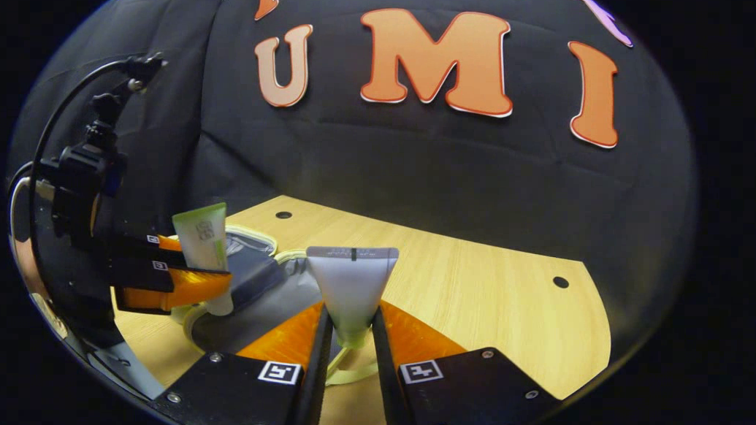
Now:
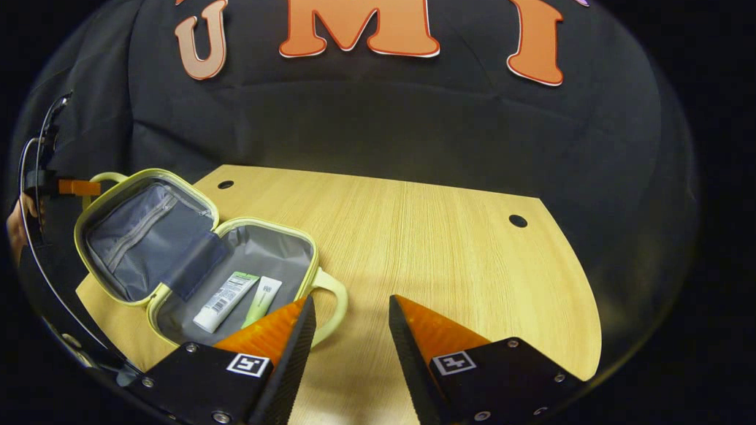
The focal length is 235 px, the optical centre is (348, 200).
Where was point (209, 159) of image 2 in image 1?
[269, 187]
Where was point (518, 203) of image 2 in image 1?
[563, 266]
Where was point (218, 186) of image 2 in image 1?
[276, 215]
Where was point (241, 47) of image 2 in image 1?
[321, 80]
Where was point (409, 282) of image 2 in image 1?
[456, 330]
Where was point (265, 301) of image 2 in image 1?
hidden
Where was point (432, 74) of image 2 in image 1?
[502, 134]
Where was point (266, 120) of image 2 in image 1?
[337, 159]
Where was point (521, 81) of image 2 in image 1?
[581, 144]
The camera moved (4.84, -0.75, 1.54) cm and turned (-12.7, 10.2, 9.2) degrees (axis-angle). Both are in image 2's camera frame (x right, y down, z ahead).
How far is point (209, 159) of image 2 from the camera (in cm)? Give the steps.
In image 1: (269, 187)
Lens distortion: too large to triangulate
Depth by eye ≈ 73.2 cm
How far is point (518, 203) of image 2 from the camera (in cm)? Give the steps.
In image 1: (563, 266)
Lens distortion: too large to triangulate
Depth by eye ≈ 52.4 cm
